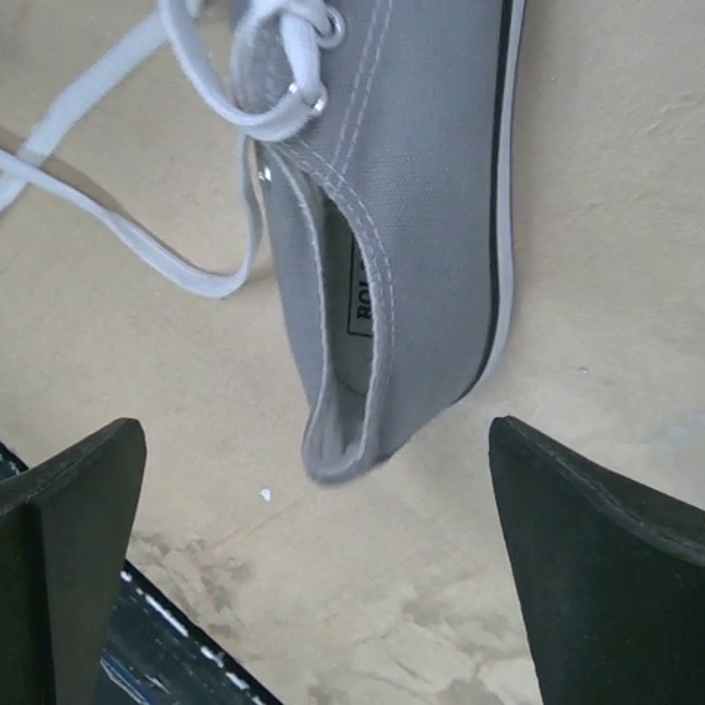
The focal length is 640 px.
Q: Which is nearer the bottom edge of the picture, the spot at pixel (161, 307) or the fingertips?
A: the fingertips
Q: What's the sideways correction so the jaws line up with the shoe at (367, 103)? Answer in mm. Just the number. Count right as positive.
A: +12
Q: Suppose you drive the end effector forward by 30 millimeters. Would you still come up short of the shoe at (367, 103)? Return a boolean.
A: true
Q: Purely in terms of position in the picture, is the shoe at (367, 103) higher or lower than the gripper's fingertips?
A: higher
